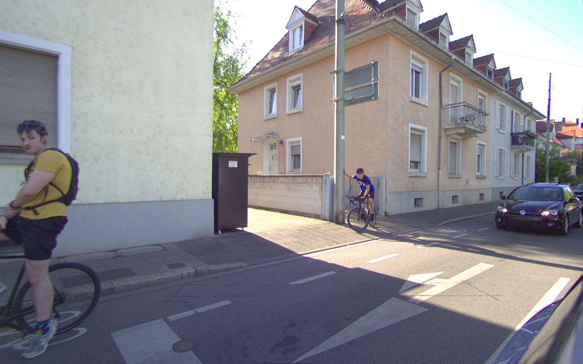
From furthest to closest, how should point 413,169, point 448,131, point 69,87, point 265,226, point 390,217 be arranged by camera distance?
point 448,131
point 413,169
point 390,217
point 265,226
point 69,87

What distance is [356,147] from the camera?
13310 mm

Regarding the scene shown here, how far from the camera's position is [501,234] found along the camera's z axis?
28.3 ft

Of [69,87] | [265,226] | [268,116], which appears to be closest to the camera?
[69,87]

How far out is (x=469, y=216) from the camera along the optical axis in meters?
12.3

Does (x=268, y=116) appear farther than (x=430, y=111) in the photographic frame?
Yes

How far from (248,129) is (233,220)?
13079 mm

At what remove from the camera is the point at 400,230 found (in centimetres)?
906

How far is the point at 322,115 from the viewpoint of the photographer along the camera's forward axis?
48.7 ft

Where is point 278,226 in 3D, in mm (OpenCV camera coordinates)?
(-254, 1305, 8606)

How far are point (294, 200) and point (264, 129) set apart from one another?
8.36 metres

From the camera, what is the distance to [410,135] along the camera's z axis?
43.3ft

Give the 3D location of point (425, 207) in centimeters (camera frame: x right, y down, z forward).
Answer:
(645, 130, 1408)

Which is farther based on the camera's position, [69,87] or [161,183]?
[161,183]

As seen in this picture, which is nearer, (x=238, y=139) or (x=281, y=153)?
(x=281, y=153)

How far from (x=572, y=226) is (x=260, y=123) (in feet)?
49.6

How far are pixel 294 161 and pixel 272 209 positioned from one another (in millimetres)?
5308

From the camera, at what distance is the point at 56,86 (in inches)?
213

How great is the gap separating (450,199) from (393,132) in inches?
245

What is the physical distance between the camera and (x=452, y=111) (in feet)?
51.2

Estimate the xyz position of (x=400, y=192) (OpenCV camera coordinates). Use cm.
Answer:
(474, 57, 1263)

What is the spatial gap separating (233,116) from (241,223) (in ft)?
77.6

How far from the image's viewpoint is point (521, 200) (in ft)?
30.6
